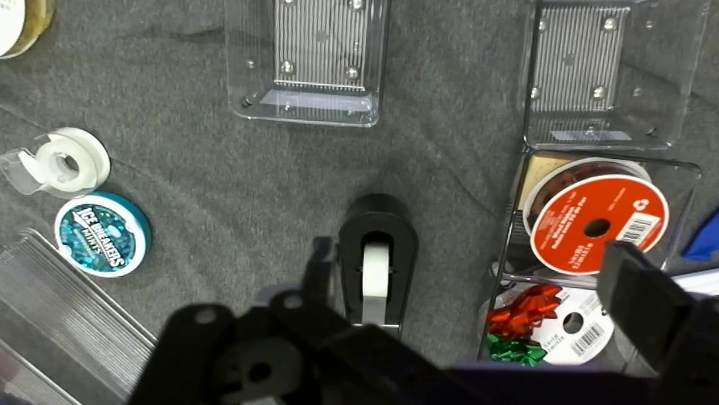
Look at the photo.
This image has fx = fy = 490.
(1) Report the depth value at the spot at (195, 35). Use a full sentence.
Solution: The spot at (195, 35) lies at roughly 15.3in from the camera.
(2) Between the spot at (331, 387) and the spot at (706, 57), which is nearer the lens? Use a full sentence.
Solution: The nearer to the camera, of the spot at (706, 57) and the spot at (331, 387), is the spot at (331, 387).
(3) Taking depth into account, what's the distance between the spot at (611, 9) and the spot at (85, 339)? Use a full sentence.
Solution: The distance from the spot at (611, 9) to the spot at (85, 339) is 21.8in.
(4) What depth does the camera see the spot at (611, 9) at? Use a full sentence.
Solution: The spot at (611, 9) appears at a camera distance of 13.9in.
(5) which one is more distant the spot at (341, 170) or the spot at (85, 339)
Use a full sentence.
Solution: As for the spot at (341, 170) and the spot at (85, 339), the farther away is the spot at (85, 339).
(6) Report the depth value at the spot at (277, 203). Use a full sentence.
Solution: The spot at (277, 203) has a depth from the camera of 17.3in.
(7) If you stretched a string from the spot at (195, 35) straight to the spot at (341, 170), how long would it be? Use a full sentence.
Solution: The actual distance between the spot at (195, 35) and the spot at (341, 170) is close to 6.1in.
